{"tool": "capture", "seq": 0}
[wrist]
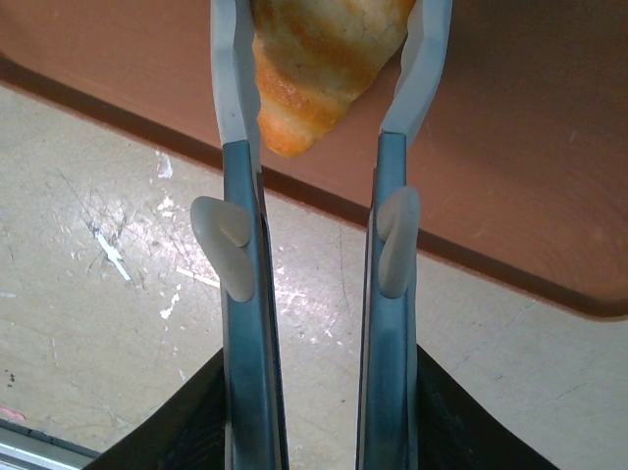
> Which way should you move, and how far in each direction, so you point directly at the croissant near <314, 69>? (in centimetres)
Left: 0.3 cm; up: 6.1 cm.
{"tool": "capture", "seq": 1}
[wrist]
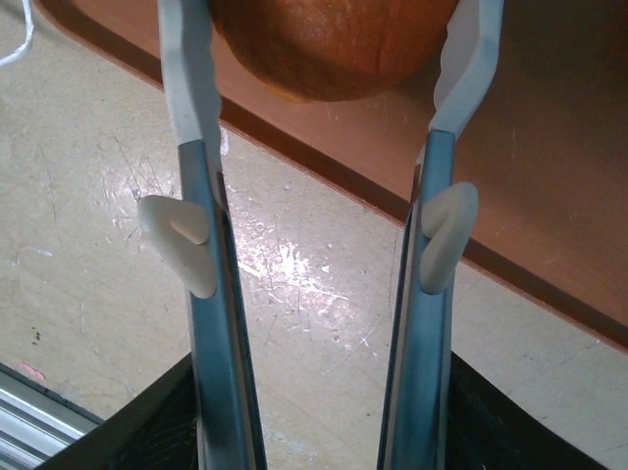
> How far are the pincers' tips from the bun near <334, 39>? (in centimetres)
Roughly 9.2 cm.
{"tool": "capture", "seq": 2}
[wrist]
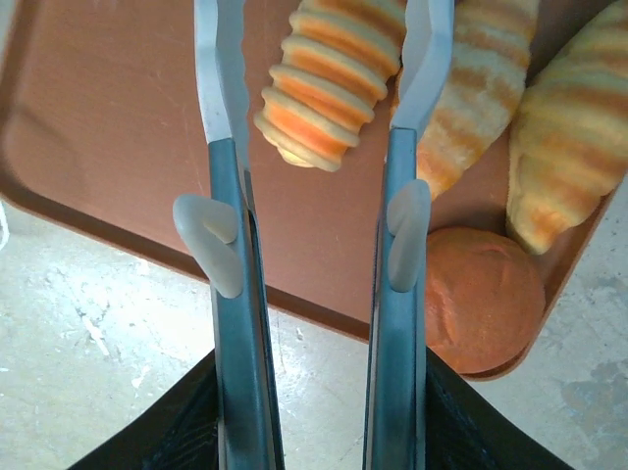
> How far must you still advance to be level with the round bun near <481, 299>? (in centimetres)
Roughly 10.7 cm.
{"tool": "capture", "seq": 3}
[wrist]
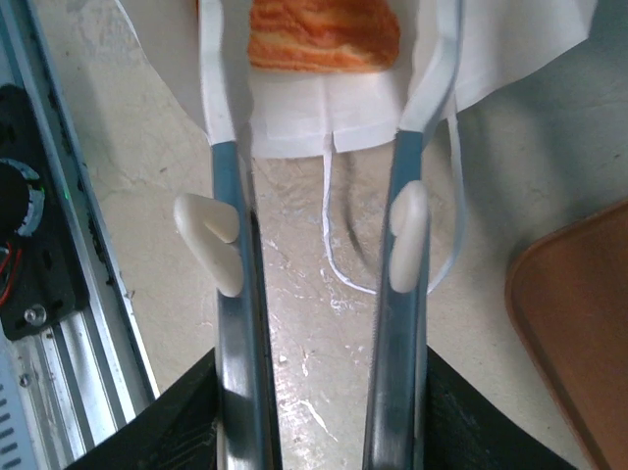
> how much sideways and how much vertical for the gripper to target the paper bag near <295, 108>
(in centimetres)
Left: 1.6 cm; up: 3.2 cm.
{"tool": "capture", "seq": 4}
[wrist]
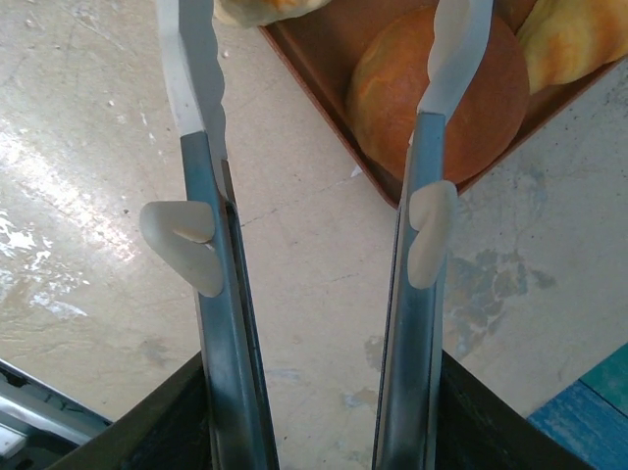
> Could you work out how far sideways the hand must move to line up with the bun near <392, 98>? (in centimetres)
Right: 3.3 cm.
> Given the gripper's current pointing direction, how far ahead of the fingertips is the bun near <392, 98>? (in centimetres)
Roughly 11.7 cm.
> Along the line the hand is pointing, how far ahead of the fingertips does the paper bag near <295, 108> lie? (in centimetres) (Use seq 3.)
Roughly 17.1 cm.
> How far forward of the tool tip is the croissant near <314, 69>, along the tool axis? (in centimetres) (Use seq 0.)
Roughly 8.6 cm.
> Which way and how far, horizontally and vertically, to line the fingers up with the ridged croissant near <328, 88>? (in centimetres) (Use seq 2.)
Right: 0.4 cm; up: 4.7 cm.
